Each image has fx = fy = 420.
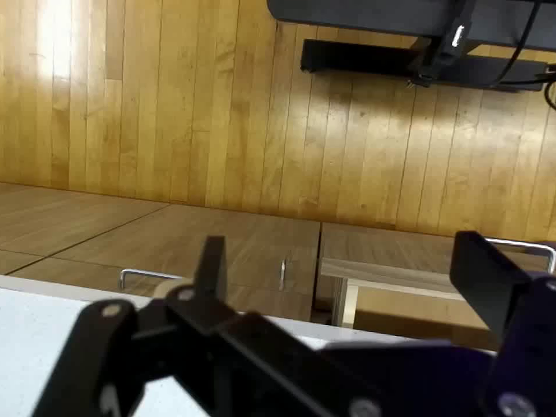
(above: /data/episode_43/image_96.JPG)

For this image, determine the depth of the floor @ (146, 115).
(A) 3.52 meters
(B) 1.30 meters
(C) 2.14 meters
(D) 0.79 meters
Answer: B
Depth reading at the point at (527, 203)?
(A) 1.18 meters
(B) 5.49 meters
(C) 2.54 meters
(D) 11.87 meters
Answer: A
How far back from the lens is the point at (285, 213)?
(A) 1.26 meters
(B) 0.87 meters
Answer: A
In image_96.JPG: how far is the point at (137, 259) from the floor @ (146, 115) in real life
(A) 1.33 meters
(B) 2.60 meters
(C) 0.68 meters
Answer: C
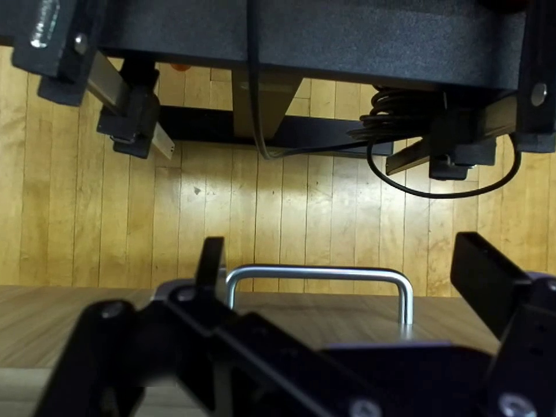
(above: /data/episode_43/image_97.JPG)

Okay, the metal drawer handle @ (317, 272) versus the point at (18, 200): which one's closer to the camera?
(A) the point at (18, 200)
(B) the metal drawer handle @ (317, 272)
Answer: B
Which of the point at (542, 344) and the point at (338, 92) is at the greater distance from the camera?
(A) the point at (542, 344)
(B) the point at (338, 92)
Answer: B
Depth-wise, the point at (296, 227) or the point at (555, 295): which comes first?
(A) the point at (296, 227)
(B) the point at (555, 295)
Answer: B
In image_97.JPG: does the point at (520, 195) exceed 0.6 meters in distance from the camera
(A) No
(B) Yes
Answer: B
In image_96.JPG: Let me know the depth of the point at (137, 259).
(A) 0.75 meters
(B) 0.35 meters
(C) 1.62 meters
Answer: A
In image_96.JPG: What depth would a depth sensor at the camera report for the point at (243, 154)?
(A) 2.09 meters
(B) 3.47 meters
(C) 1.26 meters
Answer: C
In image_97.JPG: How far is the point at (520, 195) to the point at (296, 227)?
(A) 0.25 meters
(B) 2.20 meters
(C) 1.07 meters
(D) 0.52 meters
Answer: D
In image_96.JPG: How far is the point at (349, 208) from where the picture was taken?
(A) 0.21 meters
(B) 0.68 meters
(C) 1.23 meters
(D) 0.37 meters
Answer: C
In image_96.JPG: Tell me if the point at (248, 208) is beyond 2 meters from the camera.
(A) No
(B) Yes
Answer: A
